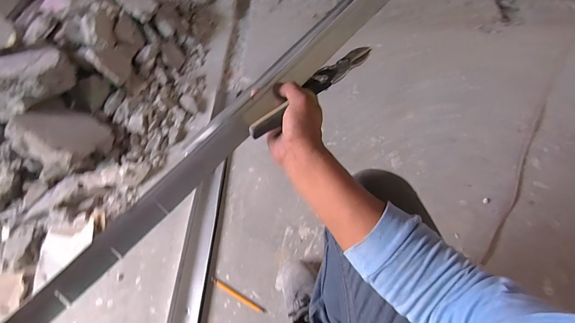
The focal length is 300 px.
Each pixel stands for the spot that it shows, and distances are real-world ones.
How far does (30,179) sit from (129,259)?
428 mm

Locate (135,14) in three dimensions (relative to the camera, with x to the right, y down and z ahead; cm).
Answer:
(-52.0, -50.3, 102.5)

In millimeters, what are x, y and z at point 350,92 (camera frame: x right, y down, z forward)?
(226, -246, 1068)

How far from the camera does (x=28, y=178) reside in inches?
35.94

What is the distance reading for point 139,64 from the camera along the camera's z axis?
103.3 cm

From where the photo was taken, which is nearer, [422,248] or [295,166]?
[422,248]

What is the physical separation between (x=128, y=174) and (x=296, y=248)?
1.780ft

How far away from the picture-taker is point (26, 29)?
3.300 feet

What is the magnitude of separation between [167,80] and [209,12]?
0.39m

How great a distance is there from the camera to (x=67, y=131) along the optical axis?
84.4cm

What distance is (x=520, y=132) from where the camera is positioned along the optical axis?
95.3 centimetres

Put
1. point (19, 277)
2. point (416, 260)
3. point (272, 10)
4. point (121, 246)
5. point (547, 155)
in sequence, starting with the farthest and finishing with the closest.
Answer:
point (272, 10)
point (547, 155)
point (19, 277)
point (121, 246)
point (416, 260)

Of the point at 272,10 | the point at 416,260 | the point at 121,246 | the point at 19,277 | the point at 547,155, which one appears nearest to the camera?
the point at 416,260

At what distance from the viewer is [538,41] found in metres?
1.00

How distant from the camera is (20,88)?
822mm

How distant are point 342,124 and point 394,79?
0.801 ft

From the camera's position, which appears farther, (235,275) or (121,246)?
(235,275)

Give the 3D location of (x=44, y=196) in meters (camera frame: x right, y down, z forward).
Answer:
(-0.706, 0.101, 0.867)

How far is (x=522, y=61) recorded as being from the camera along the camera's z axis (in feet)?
3.23

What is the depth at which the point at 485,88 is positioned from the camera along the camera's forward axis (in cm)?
101.5

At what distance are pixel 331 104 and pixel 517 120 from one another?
1.983 feet

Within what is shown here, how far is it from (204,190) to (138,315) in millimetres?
357

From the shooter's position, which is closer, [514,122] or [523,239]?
[523,239]
